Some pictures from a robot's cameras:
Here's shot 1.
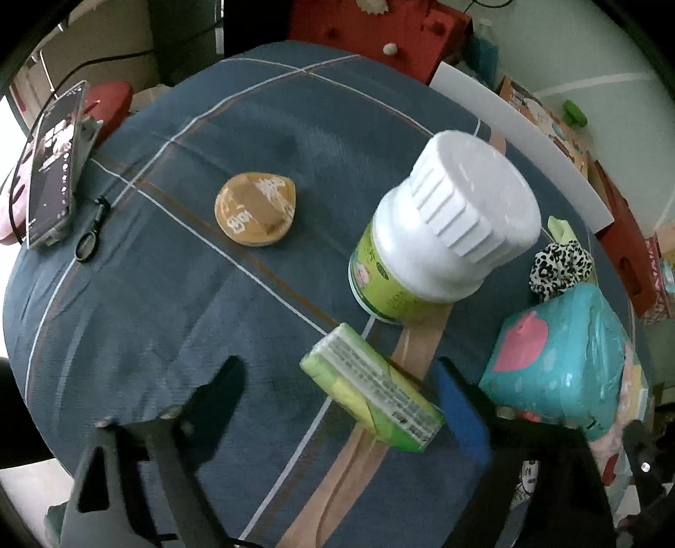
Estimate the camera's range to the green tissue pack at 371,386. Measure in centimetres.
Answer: 9.3
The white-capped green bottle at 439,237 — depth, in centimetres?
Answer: 7.5
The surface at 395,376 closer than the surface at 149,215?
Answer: Yes.
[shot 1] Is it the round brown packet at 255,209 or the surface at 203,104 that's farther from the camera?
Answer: surface at 203,104
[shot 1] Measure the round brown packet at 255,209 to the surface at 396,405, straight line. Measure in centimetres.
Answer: 12.4
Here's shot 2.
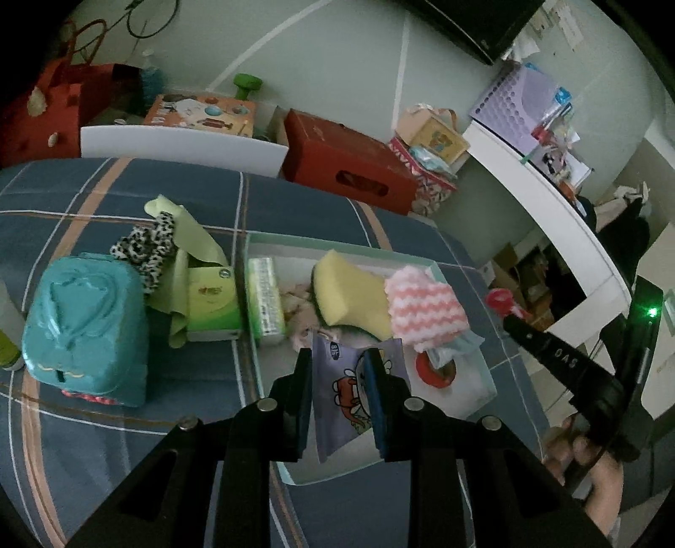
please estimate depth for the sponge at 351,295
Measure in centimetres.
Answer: 23.5
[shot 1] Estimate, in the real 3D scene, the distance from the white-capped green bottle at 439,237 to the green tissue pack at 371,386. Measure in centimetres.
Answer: 5.9
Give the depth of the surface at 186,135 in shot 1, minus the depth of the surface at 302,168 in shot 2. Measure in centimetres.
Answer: -33.7
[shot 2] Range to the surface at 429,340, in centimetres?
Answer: 25.0
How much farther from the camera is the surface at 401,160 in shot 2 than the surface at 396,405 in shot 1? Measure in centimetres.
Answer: 60.6
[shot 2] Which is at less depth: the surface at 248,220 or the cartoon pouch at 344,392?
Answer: cartoon pouch at 344,392
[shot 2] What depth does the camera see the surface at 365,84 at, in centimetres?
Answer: 57.7
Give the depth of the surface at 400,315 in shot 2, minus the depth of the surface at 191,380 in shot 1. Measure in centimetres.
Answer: 12.8
